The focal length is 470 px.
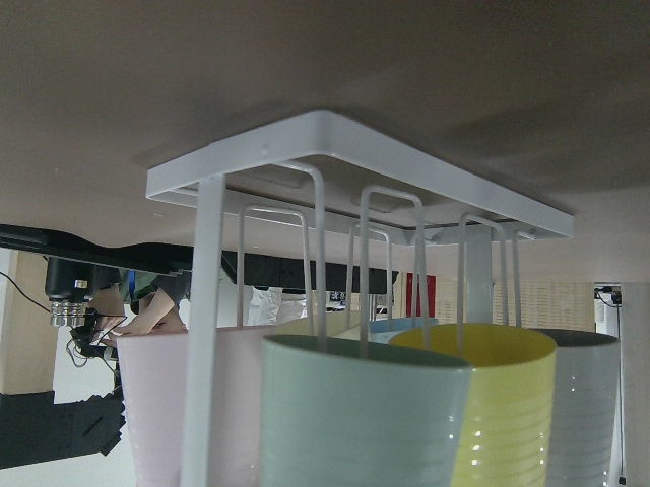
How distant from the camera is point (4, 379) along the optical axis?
0.990 m

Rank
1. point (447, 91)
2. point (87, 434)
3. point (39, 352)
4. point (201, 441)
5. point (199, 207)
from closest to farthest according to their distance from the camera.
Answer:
point (447, 91)
point (201, 441)
point (199, 207)
point (39, 352)
point (87, 434)

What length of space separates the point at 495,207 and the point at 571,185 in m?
0.038

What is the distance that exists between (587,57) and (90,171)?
232mm

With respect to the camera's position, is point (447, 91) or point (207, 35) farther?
point (447, 91)

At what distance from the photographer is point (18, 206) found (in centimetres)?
37.1

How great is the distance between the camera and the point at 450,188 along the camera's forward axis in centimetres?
20.1

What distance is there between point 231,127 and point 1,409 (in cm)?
109.4

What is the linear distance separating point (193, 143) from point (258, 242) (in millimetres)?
361

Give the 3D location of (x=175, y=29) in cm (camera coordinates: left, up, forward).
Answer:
(3.5, 5.1, 11.1)

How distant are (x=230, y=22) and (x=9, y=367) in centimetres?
114.0

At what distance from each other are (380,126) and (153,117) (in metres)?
0.080

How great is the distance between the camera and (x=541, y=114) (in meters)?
0.147

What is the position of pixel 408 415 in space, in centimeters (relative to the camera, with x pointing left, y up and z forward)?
(-2.4, -4.9, 13.6)

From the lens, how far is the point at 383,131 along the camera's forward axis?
170 millimetres

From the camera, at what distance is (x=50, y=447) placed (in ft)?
3.411

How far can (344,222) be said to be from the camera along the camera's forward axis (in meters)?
0.341

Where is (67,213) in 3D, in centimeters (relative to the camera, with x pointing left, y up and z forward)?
(21.5, 2.7, 39.4)

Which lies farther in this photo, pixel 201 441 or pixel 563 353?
pixel 563 353

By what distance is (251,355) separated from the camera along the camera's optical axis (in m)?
0.213

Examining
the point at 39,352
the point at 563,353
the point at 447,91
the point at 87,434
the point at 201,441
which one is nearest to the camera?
the point at 447,91

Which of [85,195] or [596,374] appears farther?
[85,195]

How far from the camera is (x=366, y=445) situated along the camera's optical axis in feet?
0.441
